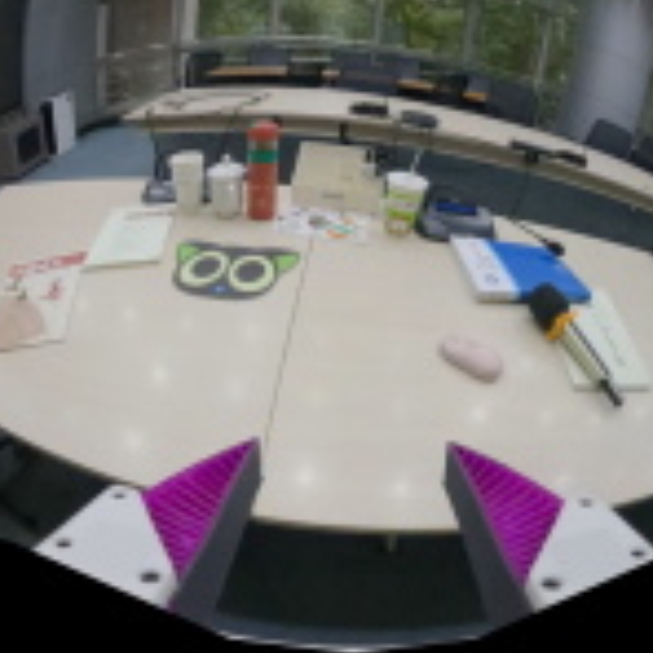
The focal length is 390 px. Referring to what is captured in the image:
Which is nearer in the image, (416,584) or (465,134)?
(416,584)

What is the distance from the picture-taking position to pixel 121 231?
0.76 meters

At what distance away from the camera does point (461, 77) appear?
2.48 metres

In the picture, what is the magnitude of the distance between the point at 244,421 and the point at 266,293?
25.9 cm

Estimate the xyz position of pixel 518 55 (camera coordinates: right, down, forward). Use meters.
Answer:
(2.733, -3.923, 4.032)

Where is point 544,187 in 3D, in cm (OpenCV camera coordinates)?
(194.9, -123.2, 290.2)

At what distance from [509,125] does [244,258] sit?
2.34 meters

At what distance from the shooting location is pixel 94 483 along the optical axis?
3.865 ft

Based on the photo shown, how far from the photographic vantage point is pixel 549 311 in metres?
0.60

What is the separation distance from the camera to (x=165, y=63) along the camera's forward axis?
4046 mm

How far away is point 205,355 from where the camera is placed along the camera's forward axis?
0.55 m

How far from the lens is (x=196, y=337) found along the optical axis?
57.0 centimetres

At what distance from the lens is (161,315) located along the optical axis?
0.60 metres

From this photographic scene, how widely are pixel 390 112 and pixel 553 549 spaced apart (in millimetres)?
2242

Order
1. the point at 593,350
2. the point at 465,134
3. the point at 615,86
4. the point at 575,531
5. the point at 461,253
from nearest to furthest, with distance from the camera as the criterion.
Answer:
1. the point at 575,531
2. the point at 593,350
3. the point at 461,253
4. the point at 465,134
5. the point at 615,86

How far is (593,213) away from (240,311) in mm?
3421

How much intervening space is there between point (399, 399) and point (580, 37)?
187.27 inches

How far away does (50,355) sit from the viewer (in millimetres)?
507

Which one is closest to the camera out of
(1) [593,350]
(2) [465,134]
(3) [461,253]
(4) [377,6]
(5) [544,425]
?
(5) [544,425]

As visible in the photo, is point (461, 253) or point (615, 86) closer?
point (461, 253)

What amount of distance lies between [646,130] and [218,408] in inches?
251.71

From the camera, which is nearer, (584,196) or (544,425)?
(544,425)

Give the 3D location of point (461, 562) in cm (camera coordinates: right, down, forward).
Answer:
(42.9, 79.8, 105.1)
